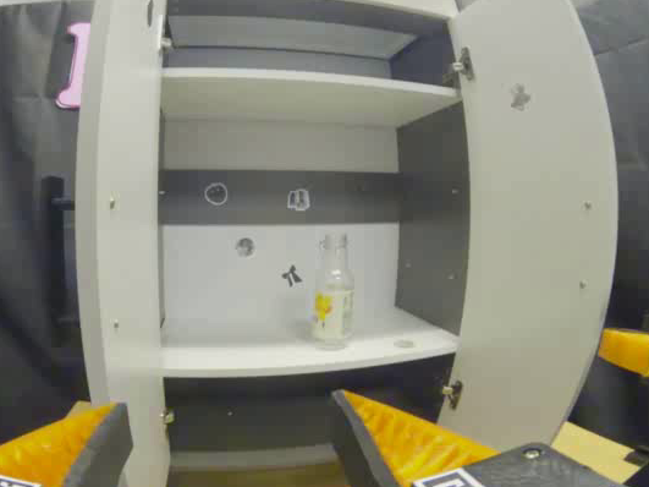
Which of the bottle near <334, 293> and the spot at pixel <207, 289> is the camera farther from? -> the spot at pixel <207, 289>
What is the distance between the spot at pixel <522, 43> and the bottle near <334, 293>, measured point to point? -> about 52.8 centimeters
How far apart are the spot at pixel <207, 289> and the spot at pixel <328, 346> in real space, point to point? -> about 29.9 centimeters
